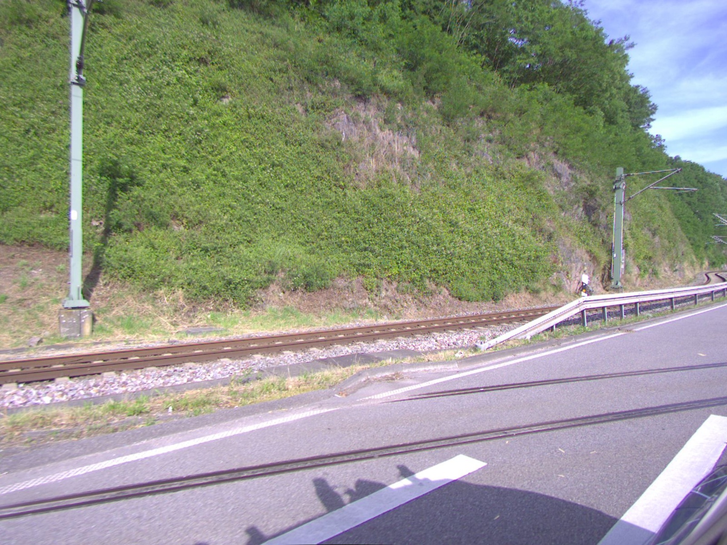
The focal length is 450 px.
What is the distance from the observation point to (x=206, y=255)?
13931 millimetres

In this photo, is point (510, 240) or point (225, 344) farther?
point (510, 240)

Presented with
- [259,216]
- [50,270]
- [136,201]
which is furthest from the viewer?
[259,216]

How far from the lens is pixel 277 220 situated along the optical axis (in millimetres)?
17034

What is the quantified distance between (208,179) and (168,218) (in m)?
3.43

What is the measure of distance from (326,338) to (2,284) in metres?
8.00

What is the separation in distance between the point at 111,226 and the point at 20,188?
9.86 feet

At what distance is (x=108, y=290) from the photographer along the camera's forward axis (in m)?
11.4

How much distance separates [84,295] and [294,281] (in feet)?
18.8

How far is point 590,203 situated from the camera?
106 ft

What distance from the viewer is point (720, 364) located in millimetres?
7417

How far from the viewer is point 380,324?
12.4m

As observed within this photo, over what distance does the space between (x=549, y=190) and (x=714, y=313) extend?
14574 millimetres

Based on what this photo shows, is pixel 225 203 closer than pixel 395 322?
No

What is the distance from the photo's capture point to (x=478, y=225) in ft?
73.4

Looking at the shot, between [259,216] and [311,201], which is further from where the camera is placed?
[311,201]

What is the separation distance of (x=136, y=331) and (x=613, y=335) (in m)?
11.1

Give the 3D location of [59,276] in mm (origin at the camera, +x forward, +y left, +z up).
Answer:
(11134, 7748, -108)

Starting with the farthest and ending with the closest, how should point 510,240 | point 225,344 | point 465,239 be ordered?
1. point 510,240
2. point 465,239
3. point 225,344

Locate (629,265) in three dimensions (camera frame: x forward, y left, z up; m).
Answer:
(32.32, -18.50, 0.49)

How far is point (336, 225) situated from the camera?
17.9 m

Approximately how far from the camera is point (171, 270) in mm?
12468

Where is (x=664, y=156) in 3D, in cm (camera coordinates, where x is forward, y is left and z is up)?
(5855, -3780, 1412)
